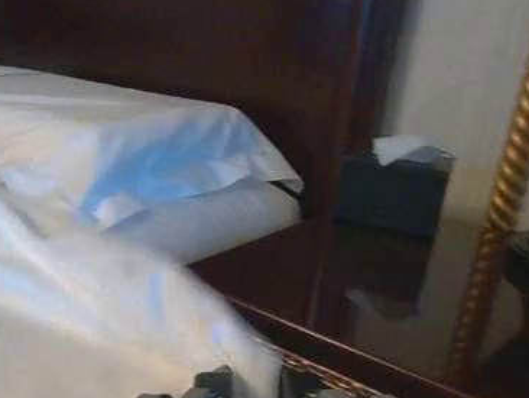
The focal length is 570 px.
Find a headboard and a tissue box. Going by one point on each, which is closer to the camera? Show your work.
Headboard: pixel (262, 7), depth ≈ 90.2 cm
Tissue box: pixel (398, 199), depth ≈ 64.9 cm
Depths: 64.9 < 90.2
Answer: tissue box
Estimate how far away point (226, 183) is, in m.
0.796
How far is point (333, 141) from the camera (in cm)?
88.0
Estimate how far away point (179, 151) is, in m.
0.748
